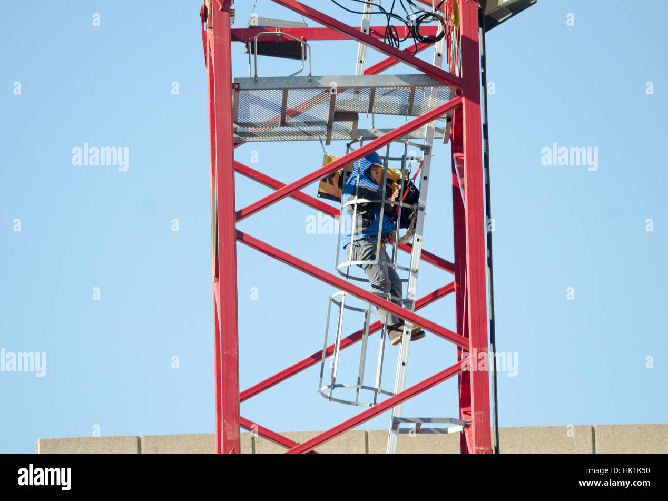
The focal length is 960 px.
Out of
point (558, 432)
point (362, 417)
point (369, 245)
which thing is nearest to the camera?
point (362, 417)

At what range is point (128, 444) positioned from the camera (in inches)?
599

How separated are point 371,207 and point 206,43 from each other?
11.0 ft

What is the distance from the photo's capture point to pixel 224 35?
10.8 metres

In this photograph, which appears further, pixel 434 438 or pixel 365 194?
pixel 434 438

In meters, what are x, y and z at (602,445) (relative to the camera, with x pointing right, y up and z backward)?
(4.32, -3.15, -15.49)

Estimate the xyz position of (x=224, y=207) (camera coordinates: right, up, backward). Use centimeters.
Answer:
(-118, 46, -1036)

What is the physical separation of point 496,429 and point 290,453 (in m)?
2.20

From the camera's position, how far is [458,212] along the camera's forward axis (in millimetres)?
12609

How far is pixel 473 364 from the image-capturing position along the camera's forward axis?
406 inches

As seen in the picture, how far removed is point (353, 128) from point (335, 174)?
2.98ft

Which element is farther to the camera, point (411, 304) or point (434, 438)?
point (434, 438)

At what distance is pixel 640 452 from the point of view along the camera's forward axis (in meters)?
15.5

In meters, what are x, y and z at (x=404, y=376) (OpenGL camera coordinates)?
(0.80, -1.43, -10.95)

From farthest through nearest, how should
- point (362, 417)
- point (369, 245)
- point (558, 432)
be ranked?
point (558, 432), point (369, 245), point (362, 417)

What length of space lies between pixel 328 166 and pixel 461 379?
144 inches

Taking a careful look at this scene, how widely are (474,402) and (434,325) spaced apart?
0.93m

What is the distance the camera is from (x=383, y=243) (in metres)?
12.0

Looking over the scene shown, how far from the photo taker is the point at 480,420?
10242 millimetres

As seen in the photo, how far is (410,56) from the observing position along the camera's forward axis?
1091cm

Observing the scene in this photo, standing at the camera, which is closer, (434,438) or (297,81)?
(297,81)

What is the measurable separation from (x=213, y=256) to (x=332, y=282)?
227cm

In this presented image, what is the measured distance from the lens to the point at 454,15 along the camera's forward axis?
1139 cm
